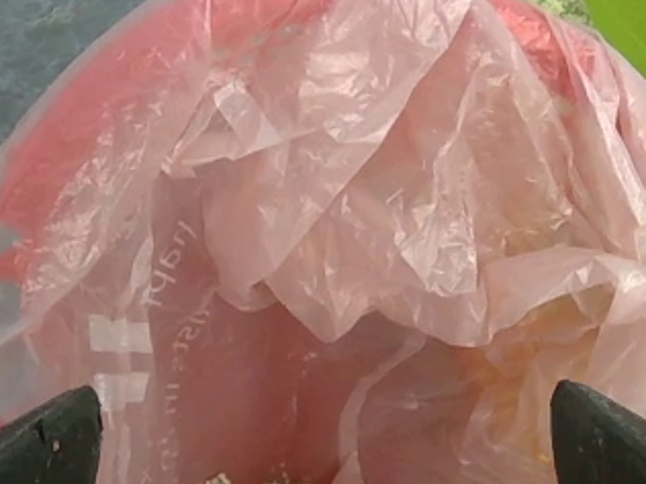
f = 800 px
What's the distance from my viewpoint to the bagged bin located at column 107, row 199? roughly 187 mm
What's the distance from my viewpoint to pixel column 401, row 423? roughly 356 mm
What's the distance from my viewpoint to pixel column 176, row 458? roughly 325 mm
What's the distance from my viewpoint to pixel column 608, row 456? roughly 113 mm
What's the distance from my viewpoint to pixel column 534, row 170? roughly 263 mm
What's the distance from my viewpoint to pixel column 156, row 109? roughly 198 mm
